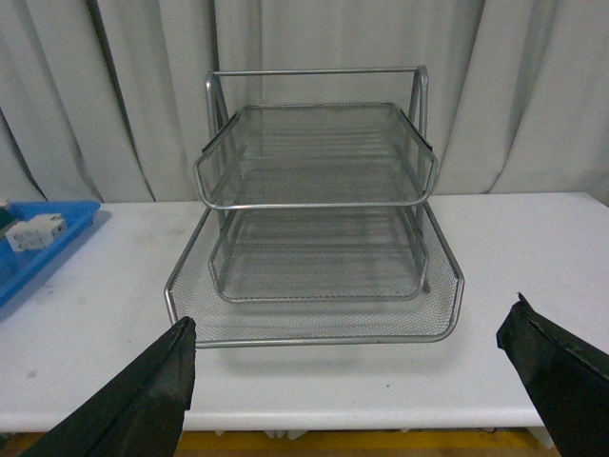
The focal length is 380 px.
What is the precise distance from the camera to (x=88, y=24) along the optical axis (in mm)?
592

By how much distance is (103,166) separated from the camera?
2.402 feet

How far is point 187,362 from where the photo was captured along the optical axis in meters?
0.093

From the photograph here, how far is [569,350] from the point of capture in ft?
0.255

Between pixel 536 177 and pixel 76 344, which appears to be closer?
pixel 76 344

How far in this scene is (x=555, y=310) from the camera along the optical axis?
48.6cm

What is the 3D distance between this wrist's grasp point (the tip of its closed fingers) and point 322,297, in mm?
421

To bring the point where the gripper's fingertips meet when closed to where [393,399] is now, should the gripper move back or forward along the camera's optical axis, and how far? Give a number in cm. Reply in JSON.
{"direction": "forward", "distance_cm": 28.0}

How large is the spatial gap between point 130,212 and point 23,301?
0.871 feet

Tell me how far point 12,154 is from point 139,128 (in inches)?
10.56

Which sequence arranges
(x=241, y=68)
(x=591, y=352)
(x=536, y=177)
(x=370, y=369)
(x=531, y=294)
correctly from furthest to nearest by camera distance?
(x=536, y=177) → (x=241, y=68) → (x=531, y=294) → (x=370, y=369) → (x=591, y=352)

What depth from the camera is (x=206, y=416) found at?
0.370 m

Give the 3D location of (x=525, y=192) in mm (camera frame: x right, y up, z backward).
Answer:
(450, 82, -767)

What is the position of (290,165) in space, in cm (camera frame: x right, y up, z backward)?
(-2.7, 13.0, -72.6)

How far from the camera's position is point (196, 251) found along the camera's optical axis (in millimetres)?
409

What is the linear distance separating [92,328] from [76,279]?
0.129 meters

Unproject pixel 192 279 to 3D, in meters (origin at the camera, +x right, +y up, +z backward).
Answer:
(-0.112, -0.046, -0.379)

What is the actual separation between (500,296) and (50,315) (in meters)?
0.609

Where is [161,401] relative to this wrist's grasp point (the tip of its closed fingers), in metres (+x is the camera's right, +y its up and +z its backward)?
(-0.038, -0.013, 0.021)

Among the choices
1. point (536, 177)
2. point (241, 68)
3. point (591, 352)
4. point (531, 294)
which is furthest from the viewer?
point (536, 177)

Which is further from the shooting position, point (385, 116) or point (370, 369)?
point (385, 116)

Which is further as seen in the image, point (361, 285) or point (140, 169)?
point (140, 169)

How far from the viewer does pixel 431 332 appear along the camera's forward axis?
0.324 m

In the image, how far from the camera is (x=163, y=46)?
23.91 inches

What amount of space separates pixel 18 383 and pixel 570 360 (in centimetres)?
51.6

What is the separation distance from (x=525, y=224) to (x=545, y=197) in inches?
5.37

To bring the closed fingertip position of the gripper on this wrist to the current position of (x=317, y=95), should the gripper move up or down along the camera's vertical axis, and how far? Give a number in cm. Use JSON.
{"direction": "up", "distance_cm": 26.1}
